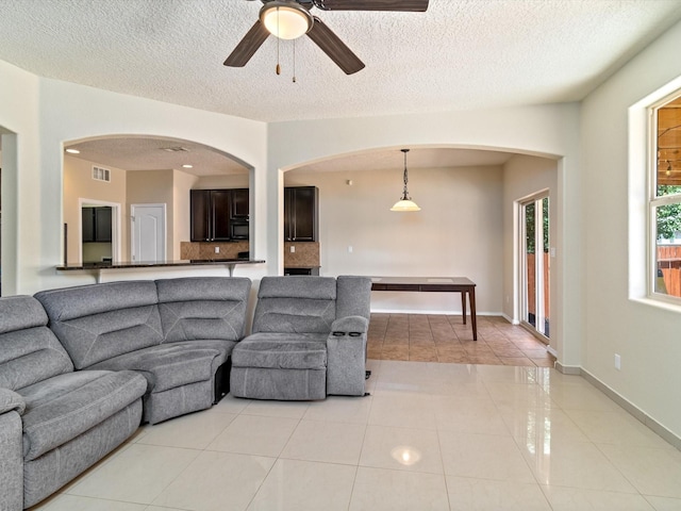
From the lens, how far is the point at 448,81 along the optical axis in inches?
113

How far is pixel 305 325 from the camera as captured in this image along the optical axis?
127 inches

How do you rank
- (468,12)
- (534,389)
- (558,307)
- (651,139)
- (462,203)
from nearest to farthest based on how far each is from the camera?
(468,12)
(651,139)
(534,389)
(558,307)
(462,203)

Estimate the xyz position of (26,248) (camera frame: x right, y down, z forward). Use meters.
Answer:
(-2.43, -0.05, 2.68)

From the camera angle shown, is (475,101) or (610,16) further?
(475,101)

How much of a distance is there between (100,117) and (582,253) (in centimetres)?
457

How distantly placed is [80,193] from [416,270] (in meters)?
5.51

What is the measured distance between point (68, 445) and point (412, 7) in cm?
267

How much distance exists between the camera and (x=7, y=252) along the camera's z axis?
8.68 ft

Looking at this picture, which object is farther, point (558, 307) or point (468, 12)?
point (558, 307)

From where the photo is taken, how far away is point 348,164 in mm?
5727

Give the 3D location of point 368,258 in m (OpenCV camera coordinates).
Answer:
(0.51, 0.05, 6.31)

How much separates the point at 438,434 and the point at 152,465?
5.65 feet

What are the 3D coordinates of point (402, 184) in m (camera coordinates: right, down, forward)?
(1.11, -1.27, 6.20)

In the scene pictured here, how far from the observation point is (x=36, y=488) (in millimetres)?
1595

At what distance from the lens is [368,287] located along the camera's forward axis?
327 centimetres

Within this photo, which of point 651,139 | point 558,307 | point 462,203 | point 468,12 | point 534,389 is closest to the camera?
point 468,12

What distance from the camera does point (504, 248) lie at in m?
5.79

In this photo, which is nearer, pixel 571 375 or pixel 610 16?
pixel 610 16

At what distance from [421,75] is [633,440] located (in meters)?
2.92

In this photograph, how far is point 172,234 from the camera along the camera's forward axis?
233 inches

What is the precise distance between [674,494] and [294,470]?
190 centimetres

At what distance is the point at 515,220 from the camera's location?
528 centimetres
